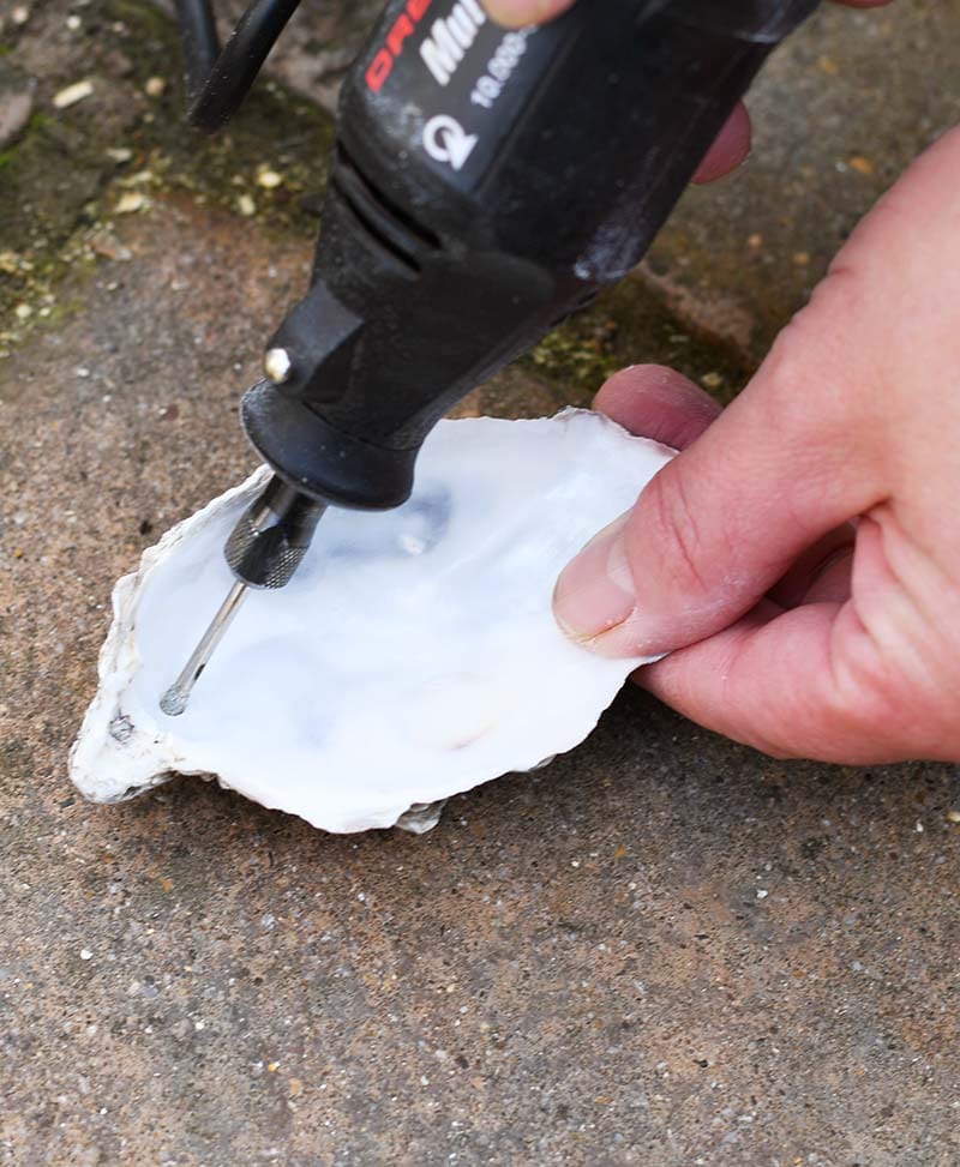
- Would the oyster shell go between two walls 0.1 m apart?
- Yes.
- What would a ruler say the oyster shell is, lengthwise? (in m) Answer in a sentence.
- Based on the photo, the length of the oyster shell is estimated at 0.097 m.
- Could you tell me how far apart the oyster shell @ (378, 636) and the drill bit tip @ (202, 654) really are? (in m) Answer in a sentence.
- The straight-line distance between the oyster shell @ (378, 636) and the drill bit tip @ (202, 654) is 0.030 m.
